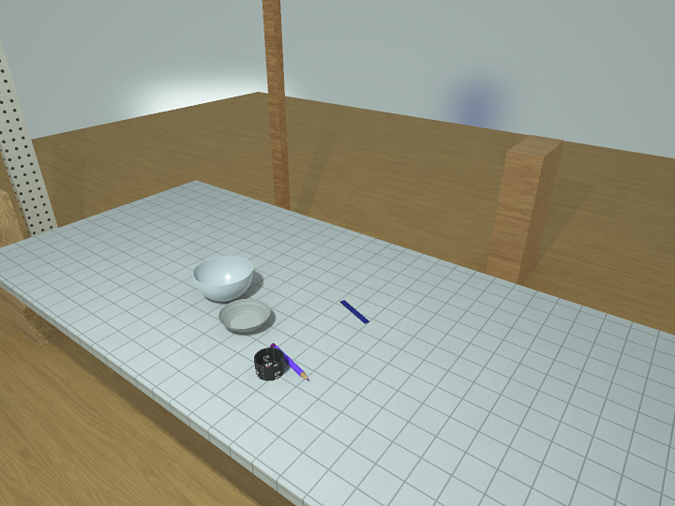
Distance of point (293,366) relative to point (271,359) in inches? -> 2.1
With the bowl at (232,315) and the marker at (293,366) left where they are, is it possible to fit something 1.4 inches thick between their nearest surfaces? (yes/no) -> Yes.
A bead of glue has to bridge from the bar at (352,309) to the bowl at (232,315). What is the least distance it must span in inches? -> 6.8
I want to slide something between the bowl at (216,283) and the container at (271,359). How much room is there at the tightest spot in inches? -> 8.1
